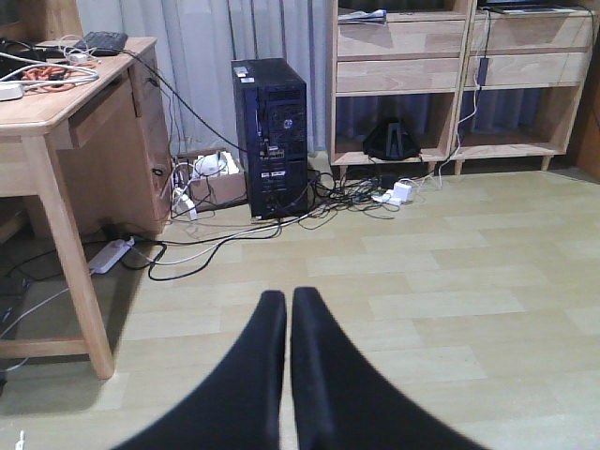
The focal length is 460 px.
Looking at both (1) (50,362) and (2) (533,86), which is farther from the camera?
(2) (533,86)

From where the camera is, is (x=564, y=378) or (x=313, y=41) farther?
(x=313, y=41)

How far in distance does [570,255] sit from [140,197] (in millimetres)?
1660

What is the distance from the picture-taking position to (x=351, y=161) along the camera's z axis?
91.01 inches

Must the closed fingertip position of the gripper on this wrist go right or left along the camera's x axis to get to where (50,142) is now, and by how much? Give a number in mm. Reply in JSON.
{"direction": "left", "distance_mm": 508}

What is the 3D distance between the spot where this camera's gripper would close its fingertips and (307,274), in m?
1.570

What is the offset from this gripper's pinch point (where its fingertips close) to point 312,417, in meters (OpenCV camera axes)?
(0.003, 0.002, -0.049)

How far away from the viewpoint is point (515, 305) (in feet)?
4.941

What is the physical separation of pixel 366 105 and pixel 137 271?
4.927ft

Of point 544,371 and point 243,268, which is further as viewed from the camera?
point 243,268

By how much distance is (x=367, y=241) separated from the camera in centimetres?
186.2

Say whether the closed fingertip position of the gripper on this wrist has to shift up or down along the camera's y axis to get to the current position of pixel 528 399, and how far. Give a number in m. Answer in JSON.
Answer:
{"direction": "down", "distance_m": 0.461}

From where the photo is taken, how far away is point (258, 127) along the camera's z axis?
1839 millimetres

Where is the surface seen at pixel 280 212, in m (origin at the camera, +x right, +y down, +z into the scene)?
(-0.040, 0.029, 2.027)

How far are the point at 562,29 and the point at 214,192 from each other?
169.2 cm

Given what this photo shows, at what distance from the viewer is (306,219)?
2032mm

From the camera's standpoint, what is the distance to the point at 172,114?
2487mm

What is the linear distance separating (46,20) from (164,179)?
2.541ft

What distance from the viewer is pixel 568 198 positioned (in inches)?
84.65

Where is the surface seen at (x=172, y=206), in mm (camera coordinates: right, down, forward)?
(-531, 4, 2097)

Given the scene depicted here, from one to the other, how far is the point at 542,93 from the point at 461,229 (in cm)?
107.6

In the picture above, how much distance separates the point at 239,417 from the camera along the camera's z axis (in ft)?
0.214

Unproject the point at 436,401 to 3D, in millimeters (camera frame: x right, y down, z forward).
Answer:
(371, 496, 1188)

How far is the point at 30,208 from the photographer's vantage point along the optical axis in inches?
72.99

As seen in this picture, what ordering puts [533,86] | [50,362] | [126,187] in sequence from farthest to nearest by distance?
1. [533,86]
2. [126,187]
3. [50,362]

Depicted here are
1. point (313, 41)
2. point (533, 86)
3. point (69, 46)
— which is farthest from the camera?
point (313, 41)

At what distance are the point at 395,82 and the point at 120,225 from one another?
4.441ft
